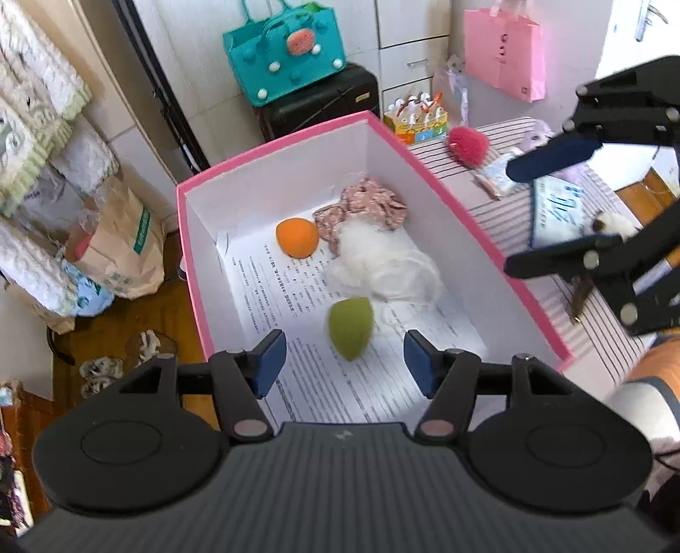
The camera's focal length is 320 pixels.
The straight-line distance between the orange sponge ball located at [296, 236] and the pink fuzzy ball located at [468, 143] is 25.4 centimeters.
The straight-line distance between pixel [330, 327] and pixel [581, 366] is 26.0 centimeters.
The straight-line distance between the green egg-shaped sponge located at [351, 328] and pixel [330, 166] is 17.2 centimeters.
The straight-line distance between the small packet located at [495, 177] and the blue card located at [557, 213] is 9.2 centimeters.
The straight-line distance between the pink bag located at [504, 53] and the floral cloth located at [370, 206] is 89.0 centimeters.
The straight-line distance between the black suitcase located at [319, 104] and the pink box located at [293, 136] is 58.6 centimeters.
